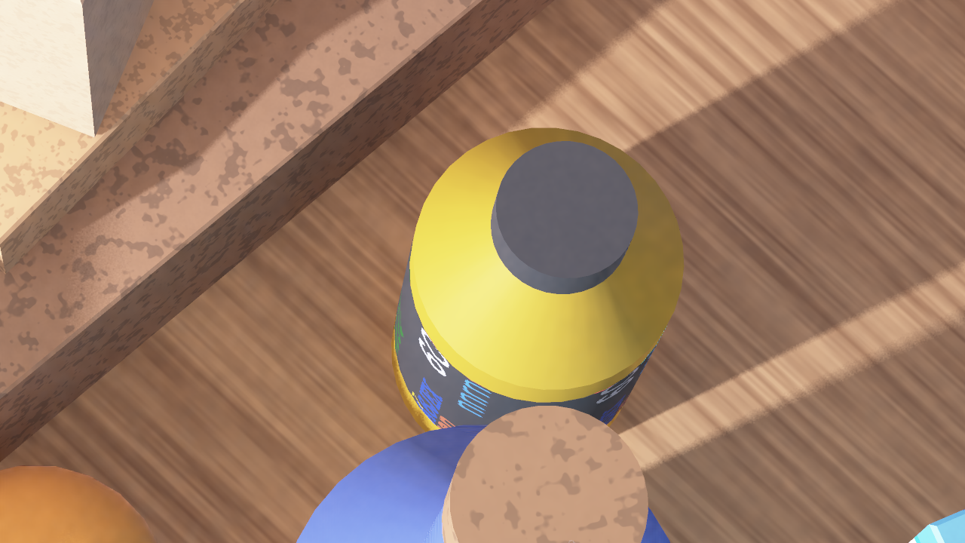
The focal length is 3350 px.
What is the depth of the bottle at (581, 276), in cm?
74.4
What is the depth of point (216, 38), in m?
0.76
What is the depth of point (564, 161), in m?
0.70
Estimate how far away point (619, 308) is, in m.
0.72
